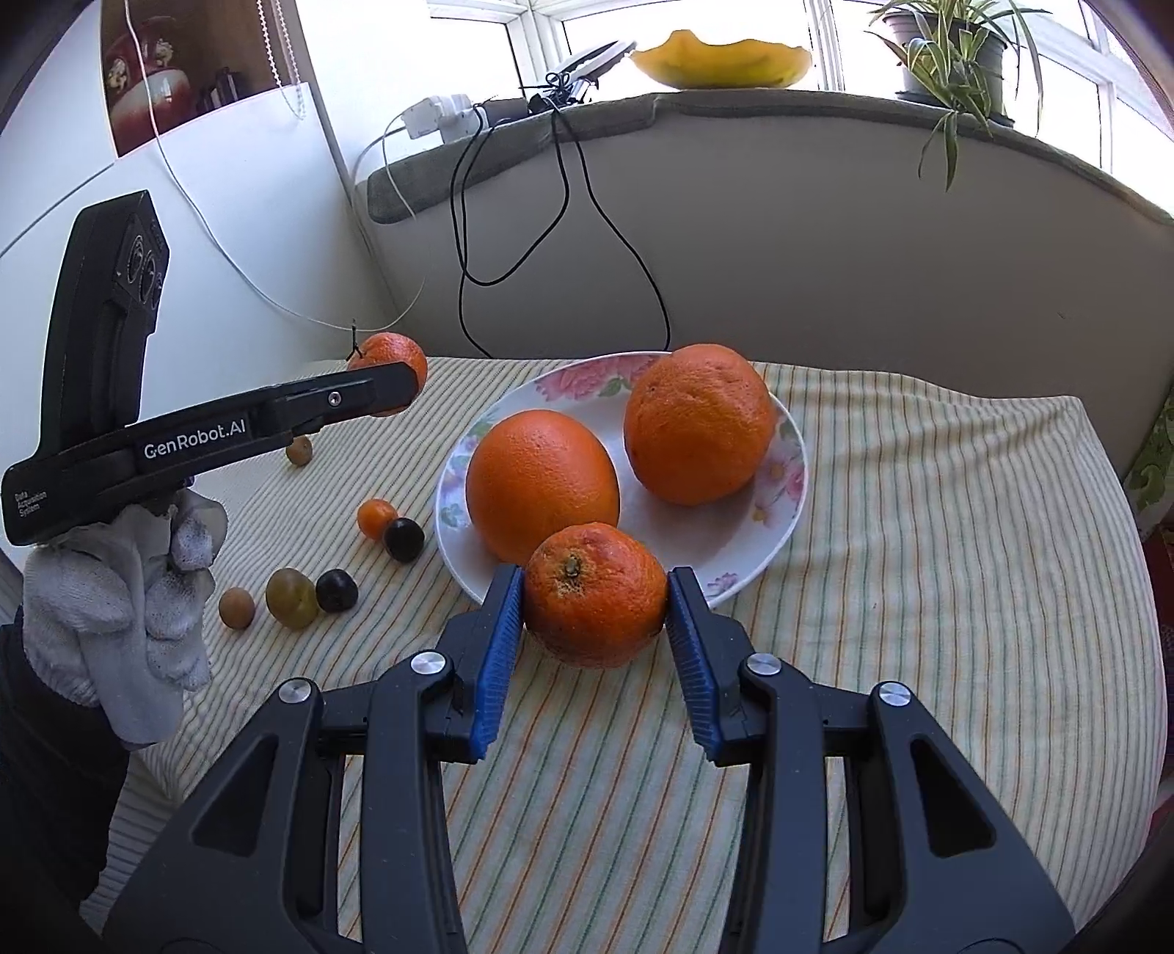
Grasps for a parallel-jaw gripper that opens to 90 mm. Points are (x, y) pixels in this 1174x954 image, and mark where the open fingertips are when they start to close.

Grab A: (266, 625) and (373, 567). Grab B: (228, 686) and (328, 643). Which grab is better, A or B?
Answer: A

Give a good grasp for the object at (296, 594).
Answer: [[313, 569], [318, 632]]

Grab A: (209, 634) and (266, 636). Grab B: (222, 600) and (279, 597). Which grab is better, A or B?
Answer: B

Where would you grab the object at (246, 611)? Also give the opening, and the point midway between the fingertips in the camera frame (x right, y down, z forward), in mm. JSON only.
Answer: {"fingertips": [[224, 643], [260, 583]], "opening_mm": 50, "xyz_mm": [-221, 95, 214]}

